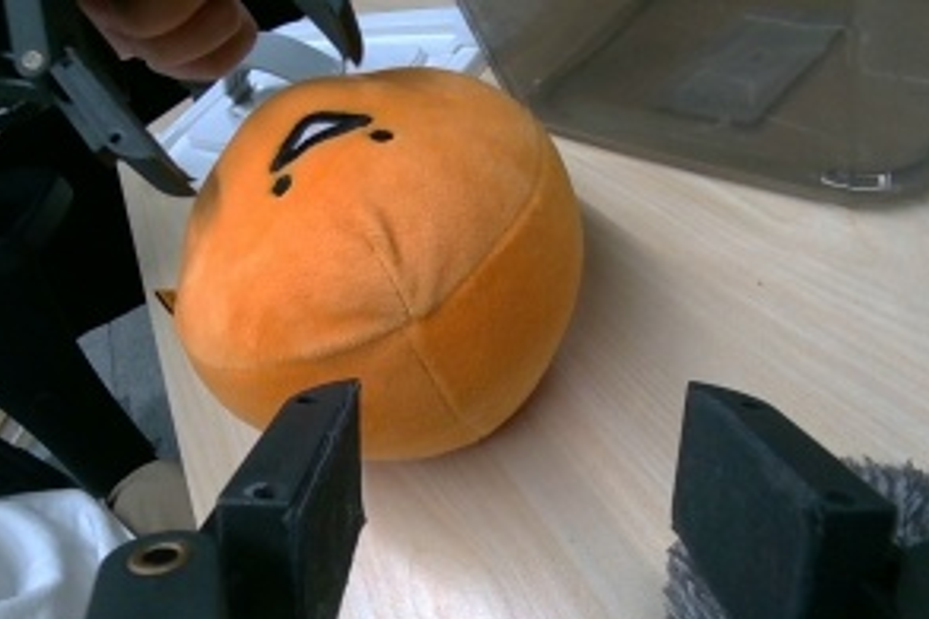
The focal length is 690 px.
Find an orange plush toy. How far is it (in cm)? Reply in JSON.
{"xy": [385, 252], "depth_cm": 15.4}
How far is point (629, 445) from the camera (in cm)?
20.1
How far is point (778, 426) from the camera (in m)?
0.084
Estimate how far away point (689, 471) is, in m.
0.102
